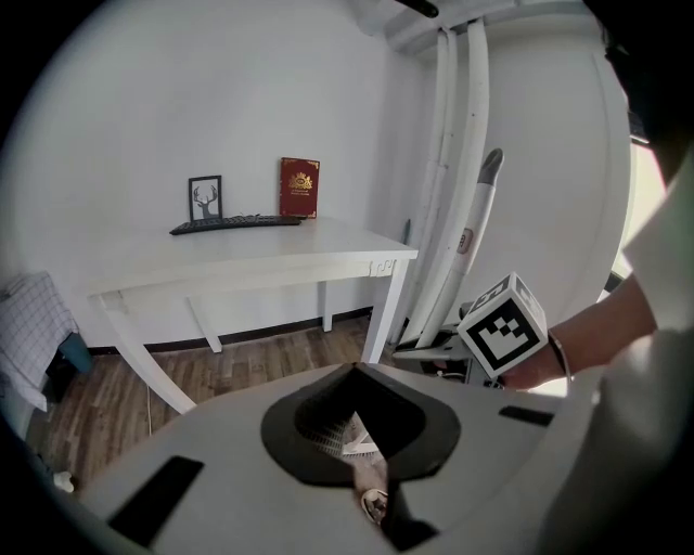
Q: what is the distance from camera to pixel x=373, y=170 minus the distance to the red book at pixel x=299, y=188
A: About 147 millimetres.
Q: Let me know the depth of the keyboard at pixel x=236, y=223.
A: About 441 millimetres.
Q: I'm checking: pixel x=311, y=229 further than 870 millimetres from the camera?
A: No.
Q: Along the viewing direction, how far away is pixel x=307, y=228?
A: About 508 millimetres.
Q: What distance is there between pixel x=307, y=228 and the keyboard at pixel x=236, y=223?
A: About 229 millimetres.
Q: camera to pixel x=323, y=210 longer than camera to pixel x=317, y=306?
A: No.
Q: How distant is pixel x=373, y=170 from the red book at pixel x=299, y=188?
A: About 437 millimetres.
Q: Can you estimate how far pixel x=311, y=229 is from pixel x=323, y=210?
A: About 370 millimetres.
